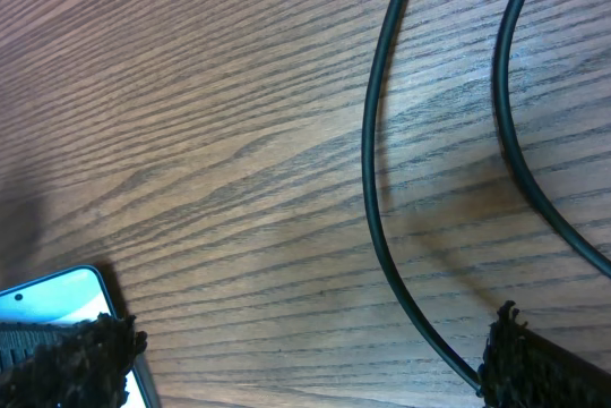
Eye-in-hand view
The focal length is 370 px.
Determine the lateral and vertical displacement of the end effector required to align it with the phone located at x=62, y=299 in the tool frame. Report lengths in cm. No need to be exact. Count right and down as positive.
(-14, 6)
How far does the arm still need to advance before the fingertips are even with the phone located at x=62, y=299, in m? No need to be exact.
0.09
